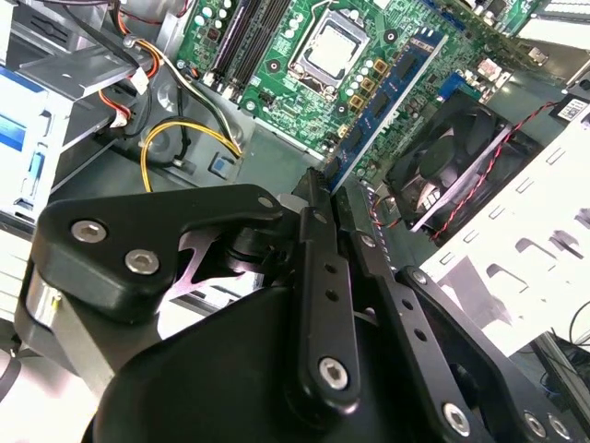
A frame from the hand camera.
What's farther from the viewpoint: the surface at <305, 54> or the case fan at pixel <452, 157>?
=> the surface at <305, 54>
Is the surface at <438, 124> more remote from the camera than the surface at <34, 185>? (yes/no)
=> yes
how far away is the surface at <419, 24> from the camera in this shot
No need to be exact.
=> about 310 millimeters
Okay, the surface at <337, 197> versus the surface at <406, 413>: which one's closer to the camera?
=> the surface at <406, 413>
